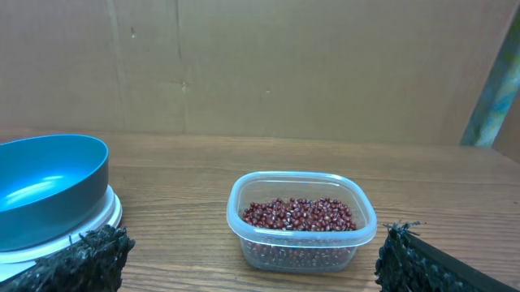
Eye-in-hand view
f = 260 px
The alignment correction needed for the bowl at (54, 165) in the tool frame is 28.5 cm to the left and 10.7 cm down.
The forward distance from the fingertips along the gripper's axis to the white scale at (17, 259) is 11.5 cm.
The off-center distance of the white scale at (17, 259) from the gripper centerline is 23.9 cm to the left.
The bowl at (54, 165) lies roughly 39.1 cm from the fingertips.
